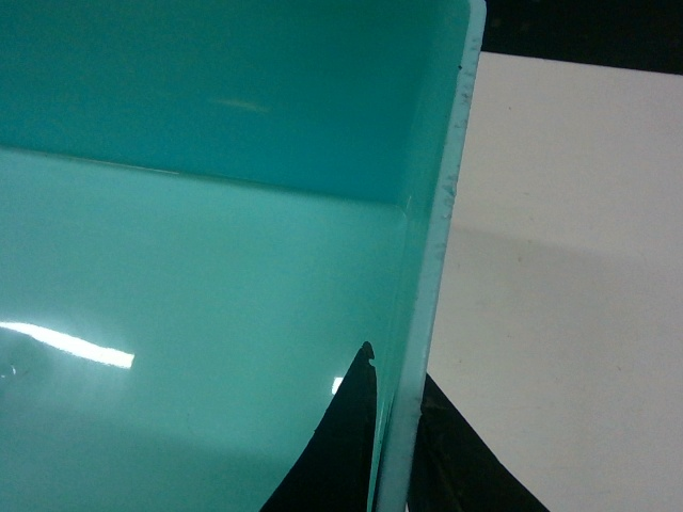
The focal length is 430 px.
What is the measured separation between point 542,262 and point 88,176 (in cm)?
22.7

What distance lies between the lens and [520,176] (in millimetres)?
228

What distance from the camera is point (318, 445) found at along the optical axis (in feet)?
0.23

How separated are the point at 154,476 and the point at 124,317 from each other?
6.7cm

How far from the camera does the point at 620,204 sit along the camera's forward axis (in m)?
0.22

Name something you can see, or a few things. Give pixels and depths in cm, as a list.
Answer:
- blue box (215,268): 19.1 cm

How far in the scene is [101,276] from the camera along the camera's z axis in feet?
0.63

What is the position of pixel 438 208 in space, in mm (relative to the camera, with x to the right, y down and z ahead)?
(16, -10, 75)

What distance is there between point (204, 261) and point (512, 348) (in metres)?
0.14

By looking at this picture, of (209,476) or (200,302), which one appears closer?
(209,476)

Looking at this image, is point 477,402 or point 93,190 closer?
point 477,402

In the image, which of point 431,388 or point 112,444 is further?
point 112,444

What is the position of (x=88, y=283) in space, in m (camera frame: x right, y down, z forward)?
(-0.118, 0.008, 0.191)

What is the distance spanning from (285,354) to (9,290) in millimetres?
128

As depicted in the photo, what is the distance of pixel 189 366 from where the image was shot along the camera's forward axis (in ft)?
0.58

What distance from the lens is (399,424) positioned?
7.3cm

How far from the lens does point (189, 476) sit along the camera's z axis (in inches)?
6.39

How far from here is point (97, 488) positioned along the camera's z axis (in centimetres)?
16.3
